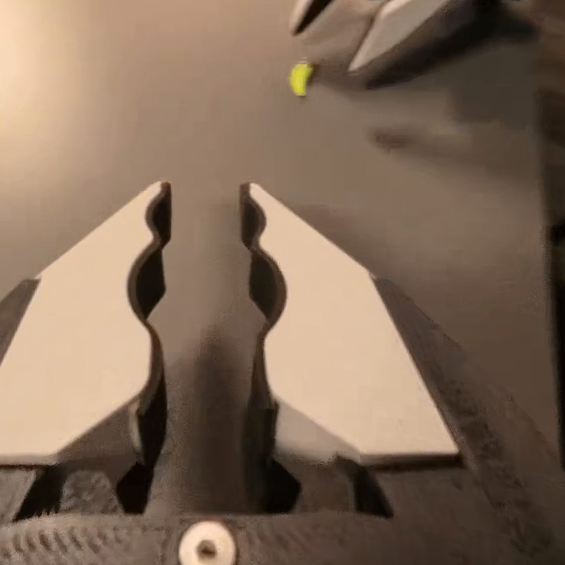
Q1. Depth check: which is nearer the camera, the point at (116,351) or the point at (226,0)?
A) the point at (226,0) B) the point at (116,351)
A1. B

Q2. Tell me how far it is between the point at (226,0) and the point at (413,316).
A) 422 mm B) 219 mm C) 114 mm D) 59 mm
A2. B

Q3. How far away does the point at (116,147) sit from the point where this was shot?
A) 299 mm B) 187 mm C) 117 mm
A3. B

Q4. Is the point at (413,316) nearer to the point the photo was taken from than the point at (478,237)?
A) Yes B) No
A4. A

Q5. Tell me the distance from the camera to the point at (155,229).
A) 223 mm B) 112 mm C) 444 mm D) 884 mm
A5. B

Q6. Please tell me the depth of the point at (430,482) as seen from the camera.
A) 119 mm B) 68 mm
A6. B

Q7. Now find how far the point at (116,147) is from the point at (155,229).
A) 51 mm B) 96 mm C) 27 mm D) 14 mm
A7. B

